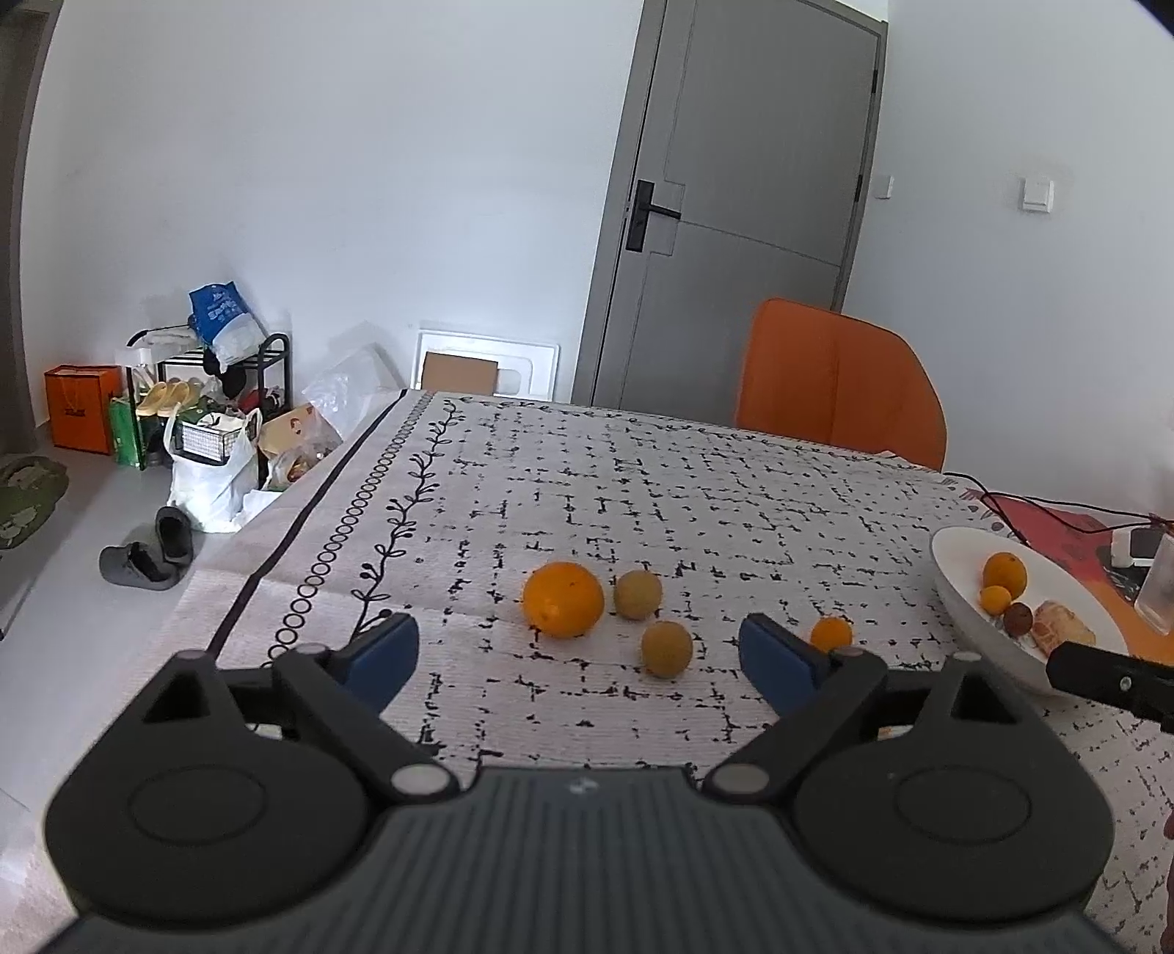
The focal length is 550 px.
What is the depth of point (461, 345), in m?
1.690
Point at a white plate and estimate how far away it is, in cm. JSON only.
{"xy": [960, 551], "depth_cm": 36.8}
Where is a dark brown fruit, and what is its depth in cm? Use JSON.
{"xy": [1017, 617], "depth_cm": 30.0}
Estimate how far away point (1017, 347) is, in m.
0.924
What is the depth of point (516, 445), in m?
0.466
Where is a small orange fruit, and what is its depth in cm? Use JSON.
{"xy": [560, 594], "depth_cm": 25.3}
